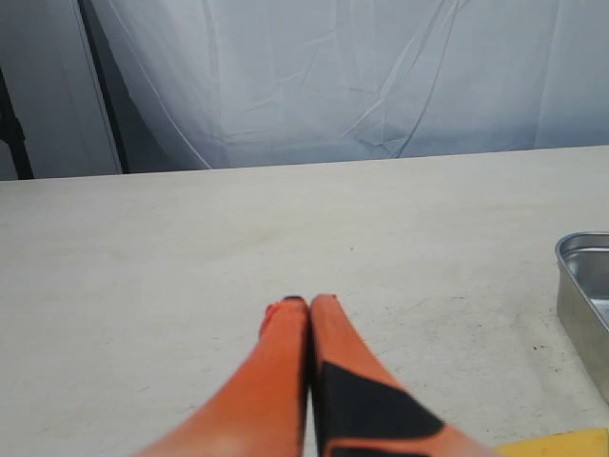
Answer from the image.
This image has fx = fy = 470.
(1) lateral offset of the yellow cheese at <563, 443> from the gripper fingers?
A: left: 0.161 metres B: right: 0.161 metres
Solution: B: right: 0.161 metres
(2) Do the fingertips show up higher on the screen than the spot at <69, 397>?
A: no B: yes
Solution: B: yes
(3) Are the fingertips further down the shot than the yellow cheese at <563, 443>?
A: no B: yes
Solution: A: no
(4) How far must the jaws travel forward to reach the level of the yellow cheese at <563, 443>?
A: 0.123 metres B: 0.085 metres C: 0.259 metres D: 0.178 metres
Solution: A: 0.123 metres
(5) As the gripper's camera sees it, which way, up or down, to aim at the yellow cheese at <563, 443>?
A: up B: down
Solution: B: down
